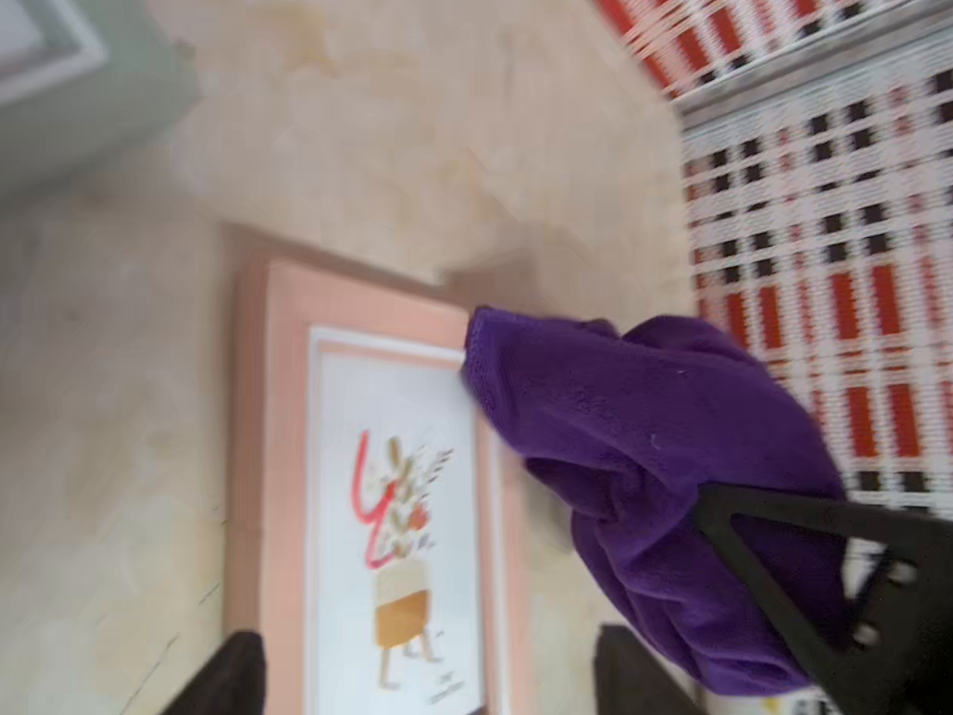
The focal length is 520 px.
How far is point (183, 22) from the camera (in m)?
0.18
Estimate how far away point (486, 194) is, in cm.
31.4
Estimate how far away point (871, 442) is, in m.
0.54
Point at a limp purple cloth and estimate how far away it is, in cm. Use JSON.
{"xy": [630, 417], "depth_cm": 21.3}
